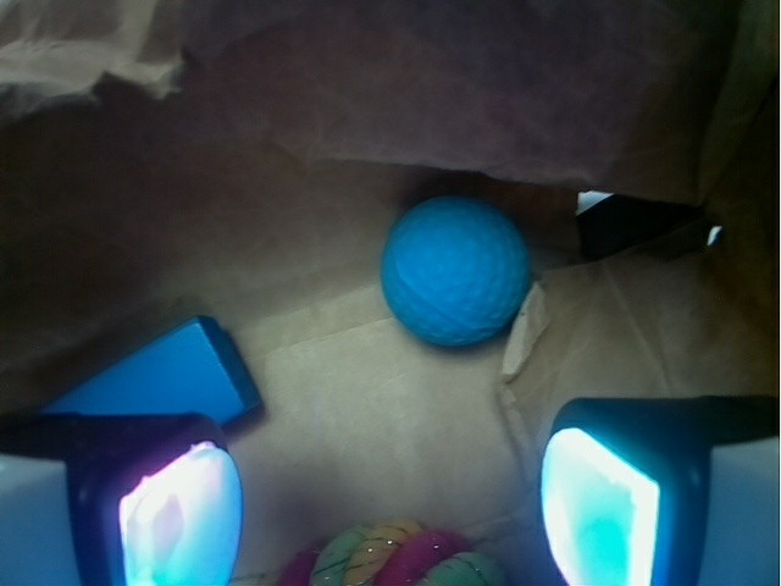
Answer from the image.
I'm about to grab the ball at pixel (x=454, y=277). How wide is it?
3.7 centimetres
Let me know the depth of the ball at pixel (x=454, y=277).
9.3 centimetres
